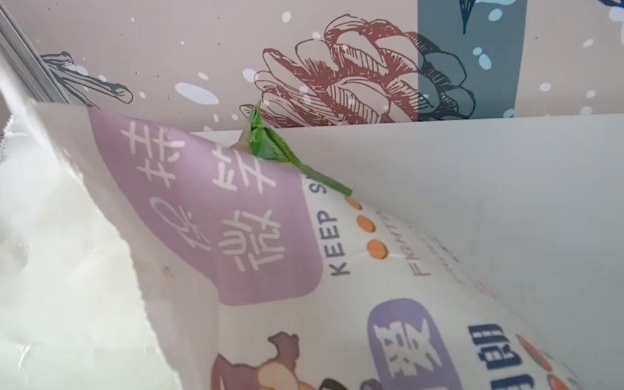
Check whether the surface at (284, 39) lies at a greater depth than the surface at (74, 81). No.
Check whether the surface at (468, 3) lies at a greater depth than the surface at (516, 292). Yes.
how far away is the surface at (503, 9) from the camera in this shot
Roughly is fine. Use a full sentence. The camera is separated from the surface at (503, 9) by 431 mm.
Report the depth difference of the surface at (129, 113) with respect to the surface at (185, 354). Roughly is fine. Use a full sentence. Taking the surface at (185, 354) as the reference, the surface at (129, 113) is farther away by 539 mm.
